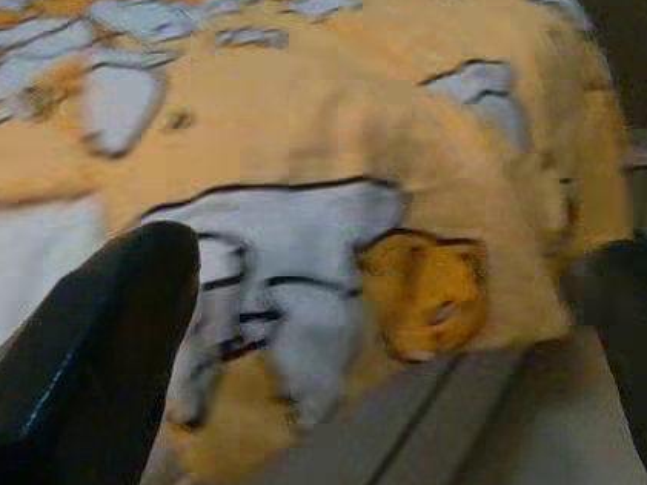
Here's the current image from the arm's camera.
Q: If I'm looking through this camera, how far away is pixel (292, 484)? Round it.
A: 49 centimetres
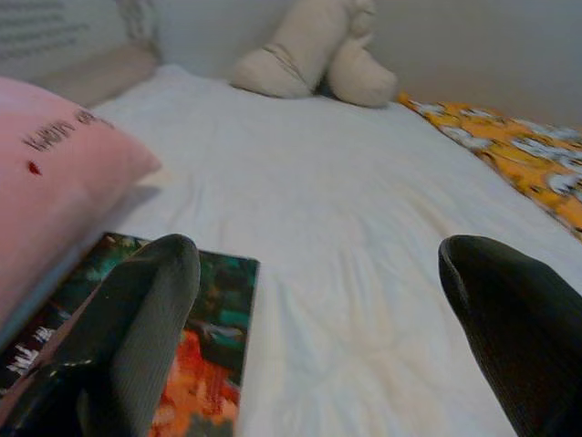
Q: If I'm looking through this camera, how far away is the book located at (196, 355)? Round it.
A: 25 centimetres
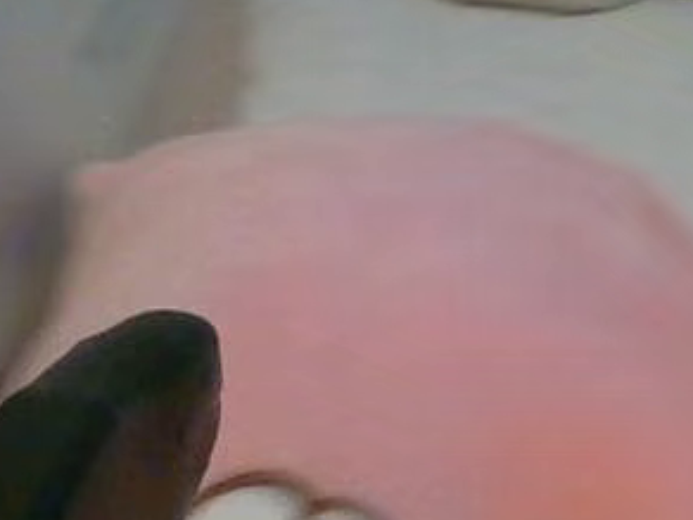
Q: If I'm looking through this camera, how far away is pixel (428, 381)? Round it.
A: 20 centimetres
